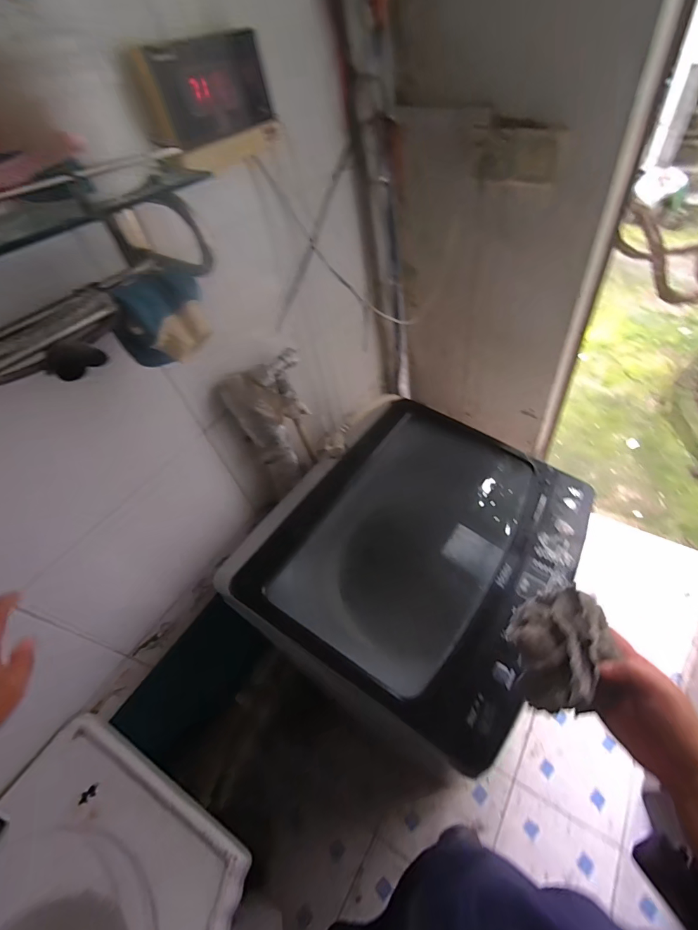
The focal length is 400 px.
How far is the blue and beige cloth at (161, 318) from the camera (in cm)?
43.8
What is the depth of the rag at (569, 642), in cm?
41.9
